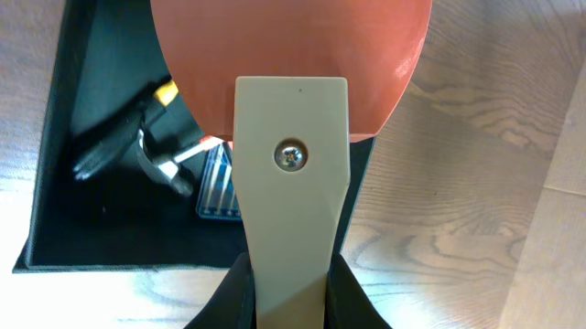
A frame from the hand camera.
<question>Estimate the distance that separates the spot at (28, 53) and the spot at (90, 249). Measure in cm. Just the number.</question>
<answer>12.1</answer>
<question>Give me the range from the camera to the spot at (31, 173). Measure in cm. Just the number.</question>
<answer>18.4</answer>
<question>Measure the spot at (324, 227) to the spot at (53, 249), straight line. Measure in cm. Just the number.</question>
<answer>15.2</answer>
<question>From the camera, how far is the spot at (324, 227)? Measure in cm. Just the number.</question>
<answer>7.4</answer>
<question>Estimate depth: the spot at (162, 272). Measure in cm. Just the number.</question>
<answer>24.1</answer>
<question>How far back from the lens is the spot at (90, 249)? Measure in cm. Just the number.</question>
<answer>16.1</answer>
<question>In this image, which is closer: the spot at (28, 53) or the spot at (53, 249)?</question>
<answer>spot at (53, 249)</answer>
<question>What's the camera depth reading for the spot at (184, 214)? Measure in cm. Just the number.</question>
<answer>23.7</answer>
